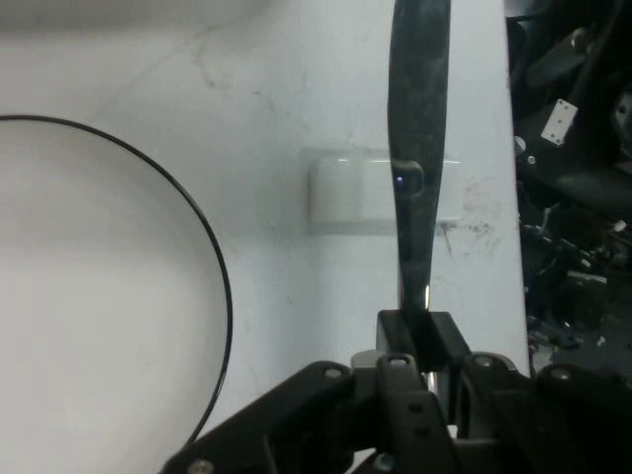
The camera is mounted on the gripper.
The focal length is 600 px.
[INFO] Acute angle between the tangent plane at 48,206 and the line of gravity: 85°
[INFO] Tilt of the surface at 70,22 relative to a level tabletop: 0°
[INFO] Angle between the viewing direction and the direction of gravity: 5°
